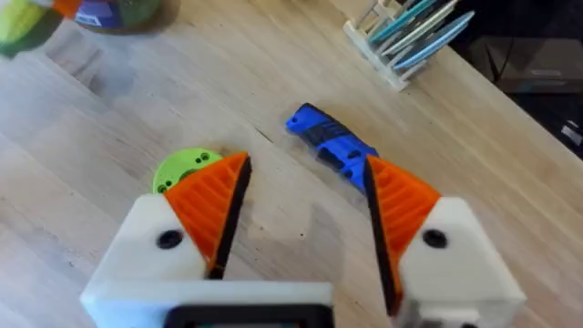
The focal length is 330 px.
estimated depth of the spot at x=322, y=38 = 0.48 m
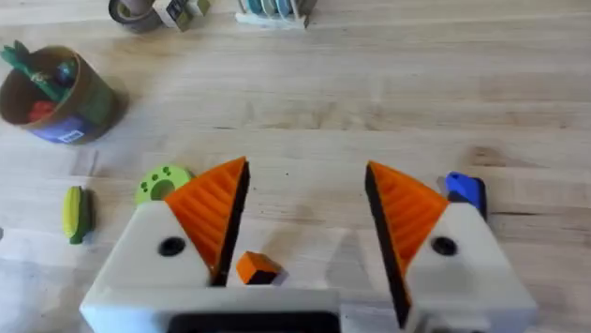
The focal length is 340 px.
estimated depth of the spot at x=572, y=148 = 0.41 m
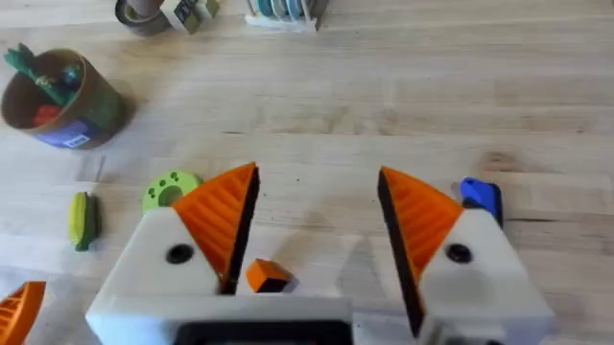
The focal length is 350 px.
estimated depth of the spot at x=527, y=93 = 0.46 m
